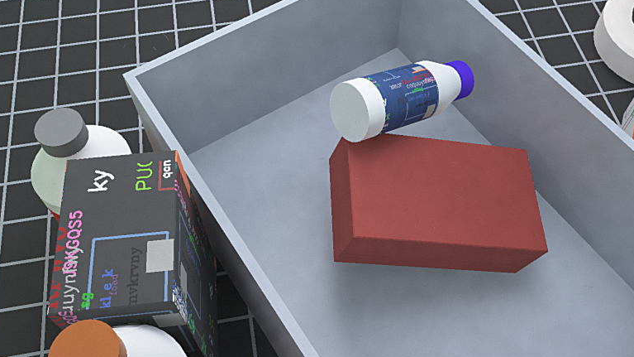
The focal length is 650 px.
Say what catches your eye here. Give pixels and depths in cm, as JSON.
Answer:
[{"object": "box", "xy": [434, 205], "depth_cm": 46.1}, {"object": "bottle", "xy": [398, 97], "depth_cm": 44.8}]

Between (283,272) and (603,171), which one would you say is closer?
(603,171)

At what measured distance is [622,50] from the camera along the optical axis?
1.943 ft

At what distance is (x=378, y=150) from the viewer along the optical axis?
470mm

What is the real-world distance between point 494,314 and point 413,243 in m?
0.101

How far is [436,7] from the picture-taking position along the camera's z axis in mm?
544

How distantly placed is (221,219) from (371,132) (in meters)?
0.119

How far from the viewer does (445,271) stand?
1.675 ft

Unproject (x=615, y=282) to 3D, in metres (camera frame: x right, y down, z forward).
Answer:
(0.231, 0.080, 0.503)

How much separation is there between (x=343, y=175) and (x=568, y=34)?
0.322 metres

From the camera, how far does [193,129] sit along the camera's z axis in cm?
55.0

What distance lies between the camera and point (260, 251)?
0.522m

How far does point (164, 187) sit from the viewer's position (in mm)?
372

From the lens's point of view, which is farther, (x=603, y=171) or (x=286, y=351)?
(x=603, y=171)

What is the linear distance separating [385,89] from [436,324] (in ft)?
0.590

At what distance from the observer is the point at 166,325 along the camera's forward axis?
363mm

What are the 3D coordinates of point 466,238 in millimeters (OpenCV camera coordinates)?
(104, 42, 455)
